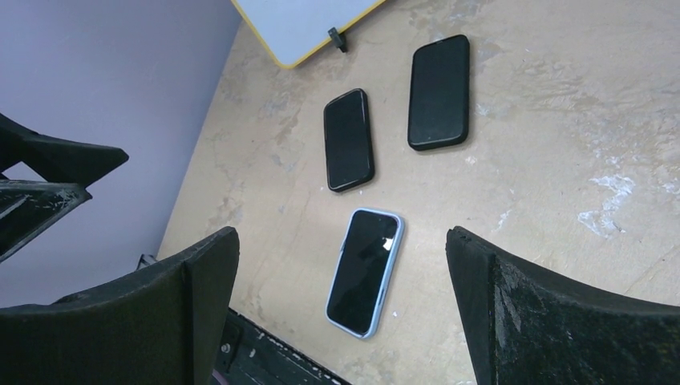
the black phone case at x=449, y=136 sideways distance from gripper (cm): 12.2 to the right
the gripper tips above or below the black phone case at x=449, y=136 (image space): below
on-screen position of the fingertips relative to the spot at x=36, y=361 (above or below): above
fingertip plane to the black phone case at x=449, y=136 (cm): 23.0
